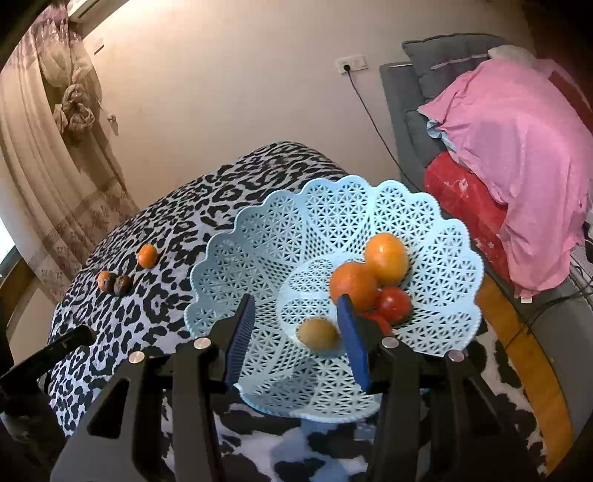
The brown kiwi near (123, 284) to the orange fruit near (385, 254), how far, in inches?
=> 15 inches
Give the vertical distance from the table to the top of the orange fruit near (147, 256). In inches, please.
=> 1 inch
